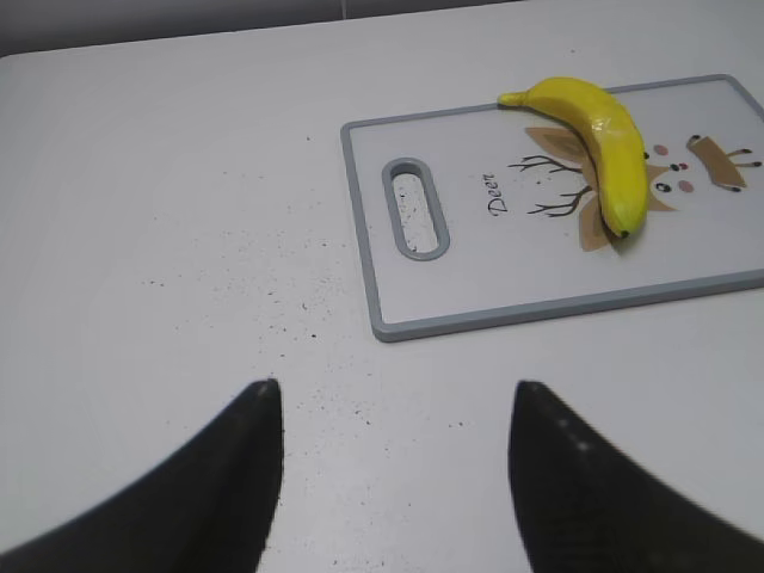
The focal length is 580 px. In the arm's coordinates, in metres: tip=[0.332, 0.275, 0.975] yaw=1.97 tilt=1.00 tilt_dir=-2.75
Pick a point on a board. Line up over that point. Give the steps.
Board: pixel (518, 250)
Where the gripper would land: below the picture
Offset right in the picture ≈ 0.098 m
Offset up in the picture ≈ 0.228 m
Picture right, in the arm's axes = (cos(yaw), sin(yaw)) = (cos(1.97), sin(1.97)) = (-0.389, 0.921)
Picture up, in the arm's axes = (-sin(yaw), cos(yaw)) = (-0.921, -0.389)
Move = offset right × picture right + offset up × picture up = 0.098 × (-0.389, 0.921) + 0.228 × (-0.921, -0.389) = (-0.248, 0.002) m
Target = tip + move = (0.332, 0.275) + (-0.248, 0.002) = (0.084, 0.277) m
Length of the move = √((-0.248)² + 0.002²) = 0.248 m
Lined up to begin with (within 0.02 m)? 0.248 ≥ 0.02, so no
